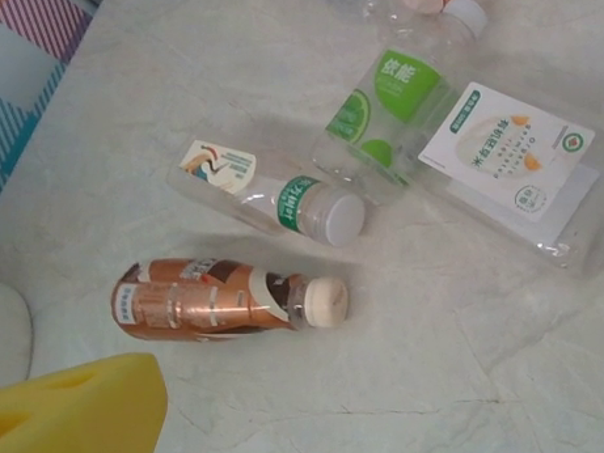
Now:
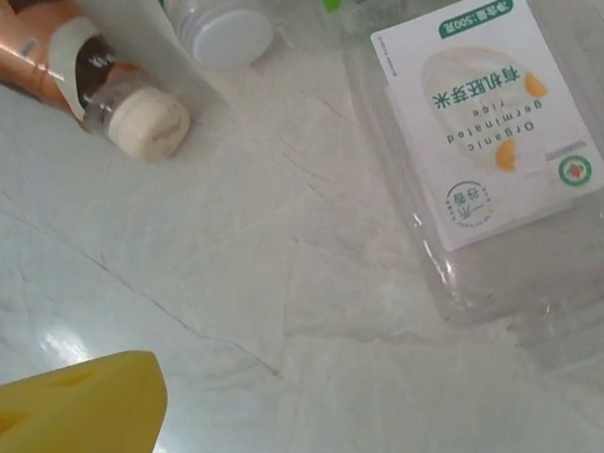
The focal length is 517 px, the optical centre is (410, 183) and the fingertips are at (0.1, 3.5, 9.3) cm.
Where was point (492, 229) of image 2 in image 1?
[552, 202]
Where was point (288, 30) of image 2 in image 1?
[371, 194]
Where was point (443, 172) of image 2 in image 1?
[504, 193]
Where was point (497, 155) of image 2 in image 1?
[526, 165]
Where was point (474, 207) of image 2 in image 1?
[534, 198]
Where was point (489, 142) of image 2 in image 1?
[517, 162]
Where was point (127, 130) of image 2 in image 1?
[317, 310]
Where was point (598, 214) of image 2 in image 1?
[601, 153]
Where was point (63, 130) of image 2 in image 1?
[274, 345]
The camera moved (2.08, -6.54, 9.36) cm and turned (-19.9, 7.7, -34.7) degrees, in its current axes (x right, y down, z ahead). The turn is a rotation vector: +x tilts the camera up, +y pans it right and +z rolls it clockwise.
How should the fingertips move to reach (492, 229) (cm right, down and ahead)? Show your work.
Match in image 1: (552, 202)
Lens distortion: small
With the camera's turn undone = (552, 202) rotated by (19.9, -7.7, 34.7) degrees = (503, 89)
Shift in y = 89 − 229 = -140 px
Pixels from centre = 89 − 183 = -94 px
Depth = (focal length × move down − pixels from centre × move ahead) ÷ shift = (517 × (-6.54) − (-94) × 9.36) ÷ (-140) = (-3381.18 − (-879.84)) ÷ (-140) = -2501.34 ÷ (-140) = 17.9 cm
Right of the camera = (x − centre x) × depth ÷ focal length = (492 − 410) × 17.9 ÷ 517 = 2.8 cm
Down from the camera = (y − centre y) × depth ÷ focal length = (229 − 183) × 17.9 ÷ 517 = 1.6 cm
Offset = (right, down, depth) − fingertips = (2.8, 1.6, 17.9) − (0.1, 3.5, 9.3) = (2.7, -1.9, 8.6) cm
If I closed now, would that point be between the fingertips? no
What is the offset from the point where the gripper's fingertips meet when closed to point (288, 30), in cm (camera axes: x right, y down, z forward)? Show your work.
Match in image 1: (371, 194)
Lens distortion: small
With the camera's turn undone = (371, 194) rotated by (19.9, -7.7, 34.7) degrees = (356, -31)
Shift in x = 356 − 288 = 68 px
Pixels from centre = 356 − 410 = -54 px
Depth = (focal length × move right − pixels from centre × move ahead) ÷ shift = (517 × 2.08 − (-54) × 9.36) ÷ 68 = (1075.36 − (-505.44)) ÷ 68 = 1580.8 ÷ 68 = 23.2 cm
Right of the camera = (x − centre x) × depth ÷ focal length = (288 − 410) × 23.2 ÷ 517 = -5.5 cm
Down from the camera = (y − centre y) × depth ÷ focal length = (30 − 183) × 23.2 ÷ 517 = -6.9 cm
Offset = (right, down, depth) − fingertips = (-5.5, -6.9, 23.2) − (0.1, 3.5, 9.3) = (-5.6, -10.4, 13.9) cm
If I closed now, would that point be between the fingertips? no
